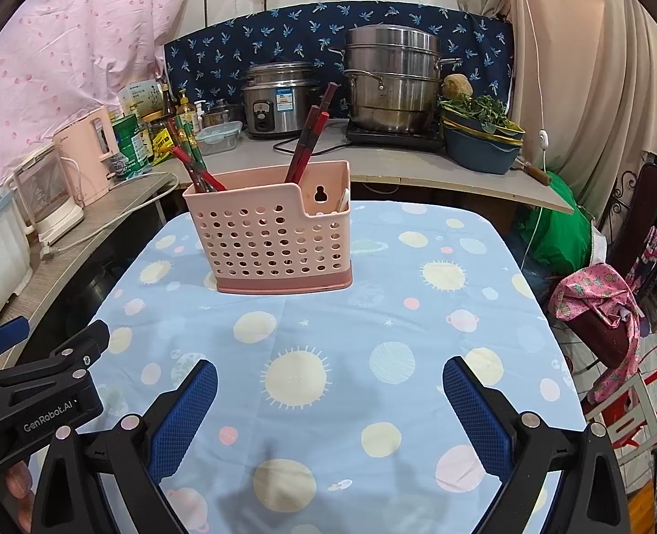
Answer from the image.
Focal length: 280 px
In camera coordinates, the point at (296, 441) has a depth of 21.1 cm.
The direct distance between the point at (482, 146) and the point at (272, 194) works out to 56.9 cm.
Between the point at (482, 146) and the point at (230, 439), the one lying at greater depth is the point at (482, 146).
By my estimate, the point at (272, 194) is 27.2 cm from the camera.
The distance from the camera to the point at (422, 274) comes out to 36.7 cm.
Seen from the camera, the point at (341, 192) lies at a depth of 33.2 cm.
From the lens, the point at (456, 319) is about 30.3 cm away.
